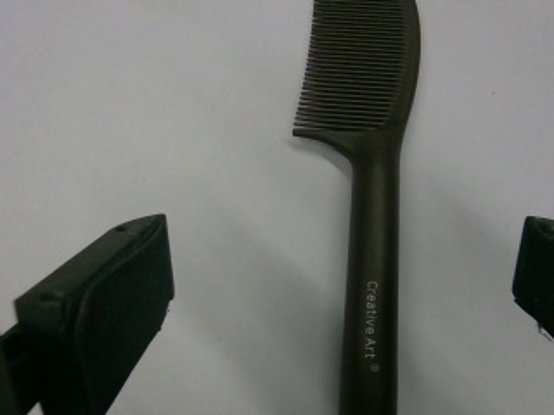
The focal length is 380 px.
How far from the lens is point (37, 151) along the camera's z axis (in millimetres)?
165

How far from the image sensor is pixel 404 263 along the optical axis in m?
0.15

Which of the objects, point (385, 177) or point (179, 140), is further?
point (179, 140)

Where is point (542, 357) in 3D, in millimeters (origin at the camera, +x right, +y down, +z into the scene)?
(103, 58, 136)

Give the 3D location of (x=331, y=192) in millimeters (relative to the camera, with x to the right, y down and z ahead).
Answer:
(23, -6, 157)

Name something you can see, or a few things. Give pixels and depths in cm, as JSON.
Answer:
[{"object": "comb", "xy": [374, 173], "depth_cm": 14.4}]

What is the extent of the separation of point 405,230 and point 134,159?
0.384 feet

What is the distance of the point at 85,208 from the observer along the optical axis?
0.16m

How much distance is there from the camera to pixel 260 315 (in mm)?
144

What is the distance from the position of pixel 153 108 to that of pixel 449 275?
14.4cm

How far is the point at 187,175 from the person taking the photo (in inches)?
6.31

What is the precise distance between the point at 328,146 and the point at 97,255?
113 mm

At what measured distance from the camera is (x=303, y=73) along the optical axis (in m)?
0.17

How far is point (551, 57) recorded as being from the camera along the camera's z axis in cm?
17.4

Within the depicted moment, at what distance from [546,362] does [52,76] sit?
0.24 meters

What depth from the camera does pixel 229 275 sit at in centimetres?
14.8

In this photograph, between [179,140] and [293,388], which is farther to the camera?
[179,140]
